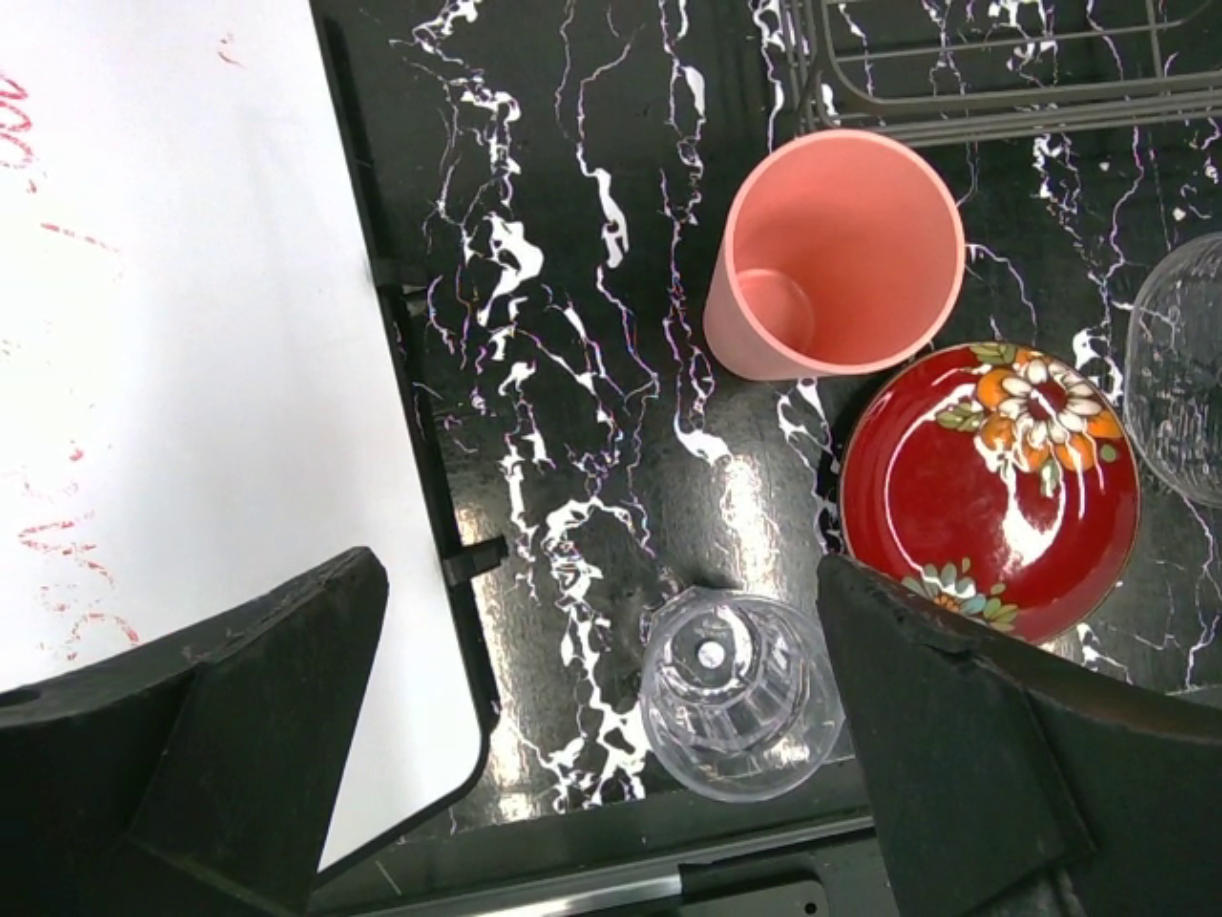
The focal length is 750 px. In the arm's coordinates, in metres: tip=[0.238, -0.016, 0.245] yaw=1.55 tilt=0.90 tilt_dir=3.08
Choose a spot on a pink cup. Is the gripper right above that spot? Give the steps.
Pink cup: at (837, 276)
Going straight down, the gripper lands at: (588, 518)
Offset right in the picture ≈ 0.117 m
Offset up in the picture ≈ 0.117 m
Picture right, in the arm's axes = (cos(yaw), sin(yaw)) = (cos(1.55), sin(1.55)) = (0.021, 1.000)
Picture up, in the arm's axes = (-sin(yaw), cos(yaw)) = (-1.000, 0.021)
Move = offset right × picture right + offset up × picture up = 0.117 × (0.021, 1.000) + 0.117 × (-1.000, 0.021) = (-0.115, 0.119) m
New position = tip + move = (0.238, -0.016) + (-0.115, 0.119) = (0.123, 0.103) m
Length of the move = √((-0.115)² + 0.119²) = 0.165 m
Lined up (within 0.02 m)? 0.165 ≥ 0.02, so no
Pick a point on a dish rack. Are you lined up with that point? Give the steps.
Dish rack: at (930, 71)
Going straight down, the gripper lands at: (588, 518)
Offset right in the picture ≈ 0.183 m
Offset up in the picture ≈ 0.242 m
Picture right, in the arm's axes = (cos(yaw), sin(yaw)) = (cos(1.55), sin(1.55)) = (0.021, 1.000)
Picture up, in the arm's axes = (-sin(yaw), cos(yaw)) = (-1.000, 0.021)
Move = offset right × picture right + offset up × picture up = 0.183 × (0.021, 1.000) + 0.242 × (-1.000, 0.021) = (-0.238, 0.188) m
New position = tip + move = (0.238, -0.016) + (-0.238, 0.188) = (0.000, 0.172) m
Length of the move = √((-0.238)² + 0.188²) = 0.303 m
Lined up (within 0.02 m)? 0.303 ≥ 0.02, so no
